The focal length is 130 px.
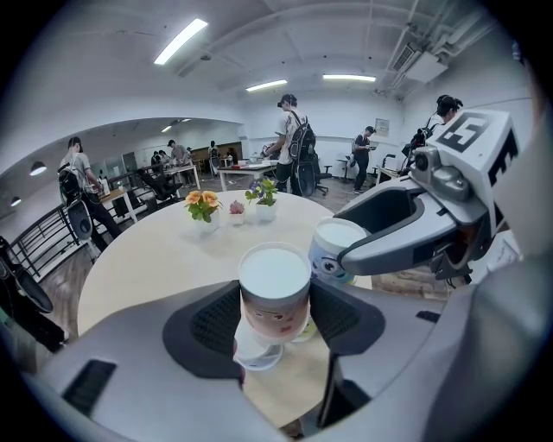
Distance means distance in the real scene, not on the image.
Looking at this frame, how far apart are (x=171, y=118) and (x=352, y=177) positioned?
5.647m

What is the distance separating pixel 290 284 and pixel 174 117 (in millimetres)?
4404

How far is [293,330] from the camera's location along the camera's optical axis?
0.087m

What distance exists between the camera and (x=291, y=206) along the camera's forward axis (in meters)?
0.585

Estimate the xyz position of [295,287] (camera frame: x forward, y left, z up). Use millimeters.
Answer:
(75, -13, -43)

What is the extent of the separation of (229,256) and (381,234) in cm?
32.3

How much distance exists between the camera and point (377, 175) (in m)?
3.337

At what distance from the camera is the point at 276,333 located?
0.086 meters

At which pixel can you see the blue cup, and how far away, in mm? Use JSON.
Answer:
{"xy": [333, 251], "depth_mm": 110}

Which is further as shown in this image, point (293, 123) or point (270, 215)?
point (293, 123)

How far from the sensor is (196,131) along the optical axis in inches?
178.20

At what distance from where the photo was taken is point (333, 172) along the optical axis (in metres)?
4.051

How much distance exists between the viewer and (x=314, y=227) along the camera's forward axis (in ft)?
1.419

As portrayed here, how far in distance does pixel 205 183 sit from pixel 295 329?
4.772 metres

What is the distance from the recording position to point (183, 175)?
3.530 meters

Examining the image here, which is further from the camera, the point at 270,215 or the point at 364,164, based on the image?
the point at 364,164

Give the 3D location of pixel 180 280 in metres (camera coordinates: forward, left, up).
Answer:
(0.247, 0.219, -0.143)

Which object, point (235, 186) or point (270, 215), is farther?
point (235, 186)
